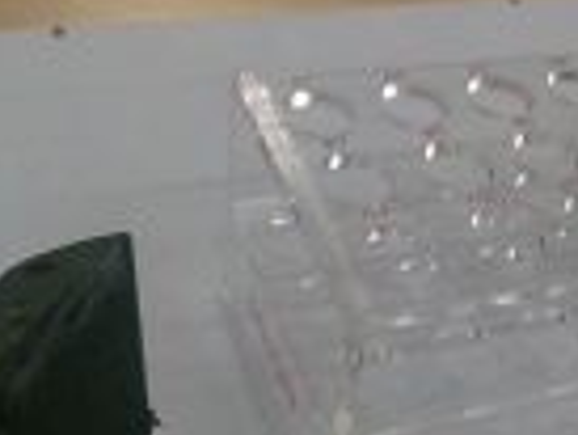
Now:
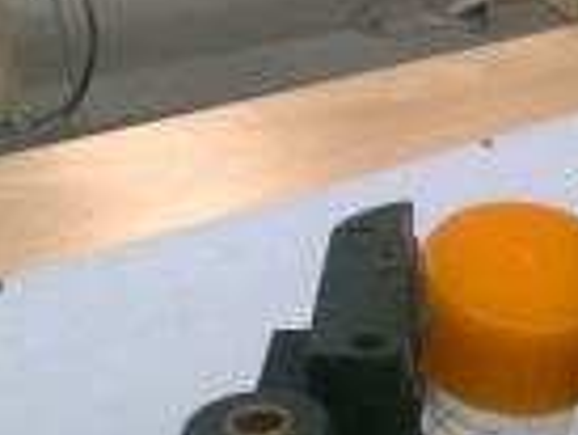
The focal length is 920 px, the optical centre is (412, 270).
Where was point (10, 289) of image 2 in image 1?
[69, 36]
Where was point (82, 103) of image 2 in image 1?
hidden
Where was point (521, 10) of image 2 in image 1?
out of view
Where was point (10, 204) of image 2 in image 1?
out of view
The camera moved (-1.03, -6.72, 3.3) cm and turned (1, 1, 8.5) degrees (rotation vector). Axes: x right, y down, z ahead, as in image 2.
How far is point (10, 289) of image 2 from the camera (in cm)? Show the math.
Same point in image 1: (69, 36)
Lens distortion: small
Corrected for the turn = (69, 36) rotated by (-1, -1, -8.5) degrees = (22, 106)
Shift in y = 106 - 289 = -183 px
Pixels from centre = 106 - 270 = -164 px
Depth = (focal length * move down - pixels from centre * move ahead) / shift = (920 * (-6.72) - (-164) * 3.3) / (-183) = (-6182.4 - (-541.2)) / (-183) = -5641.2 / (-183) = 30.8 cm
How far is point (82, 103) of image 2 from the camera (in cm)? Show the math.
Same point in image 1: hidden, so can't triangulate
Depth ≈ 164.2 cm
